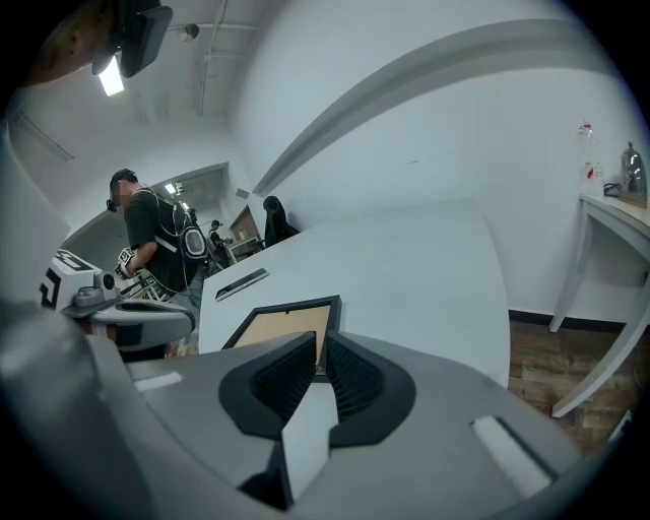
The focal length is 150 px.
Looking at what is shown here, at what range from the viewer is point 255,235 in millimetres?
3810

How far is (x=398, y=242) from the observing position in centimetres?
35.6

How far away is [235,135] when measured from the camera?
1909mm

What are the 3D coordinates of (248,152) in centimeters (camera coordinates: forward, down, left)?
(180.2, -151.1, 108.6)

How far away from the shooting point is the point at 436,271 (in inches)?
7.94

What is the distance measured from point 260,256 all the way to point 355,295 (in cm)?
66.3

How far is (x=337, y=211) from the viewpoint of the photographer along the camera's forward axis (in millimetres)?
1351

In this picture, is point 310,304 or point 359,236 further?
point 359,236

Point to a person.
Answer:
(153, 245)

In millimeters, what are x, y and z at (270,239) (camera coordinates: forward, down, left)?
(1655, -217, 602)

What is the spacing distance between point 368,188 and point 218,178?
549.2 cm

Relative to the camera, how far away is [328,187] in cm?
128.8

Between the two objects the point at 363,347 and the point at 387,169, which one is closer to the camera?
the point at 363,347

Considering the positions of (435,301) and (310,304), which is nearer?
(435,301)

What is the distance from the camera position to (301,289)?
296mm

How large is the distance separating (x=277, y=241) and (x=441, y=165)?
5.086 feet

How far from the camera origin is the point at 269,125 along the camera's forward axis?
3.974 feet

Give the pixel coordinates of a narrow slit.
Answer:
(320,346)

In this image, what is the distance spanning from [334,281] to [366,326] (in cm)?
12.9
